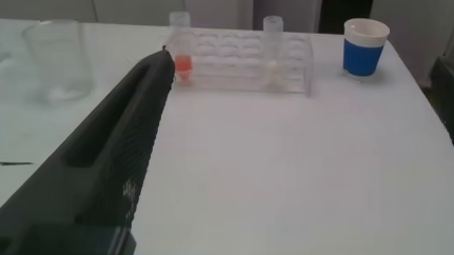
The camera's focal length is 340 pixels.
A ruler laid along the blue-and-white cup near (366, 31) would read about 4 inches.
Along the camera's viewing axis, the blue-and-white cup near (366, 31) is 24 inches out.
